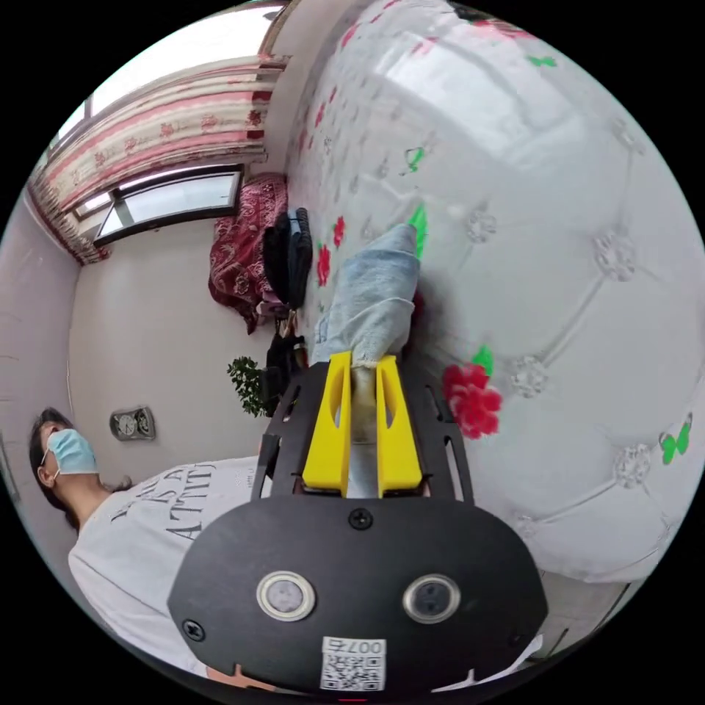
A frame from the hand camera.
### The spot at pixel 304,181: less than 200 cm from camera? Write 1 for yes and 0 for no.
1

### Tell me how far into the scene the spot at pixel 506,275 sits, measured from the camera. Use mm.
approximately 155 mm

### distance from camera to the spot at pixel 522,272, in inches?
approximately 5 in

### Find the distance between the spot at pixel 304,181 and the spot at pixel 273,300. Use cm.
approximately 88 cm

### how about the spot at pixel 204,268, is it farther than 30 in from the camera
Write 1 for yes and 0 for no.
1

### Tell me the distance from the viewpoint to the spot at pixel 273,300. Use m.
approximately 1.48 m

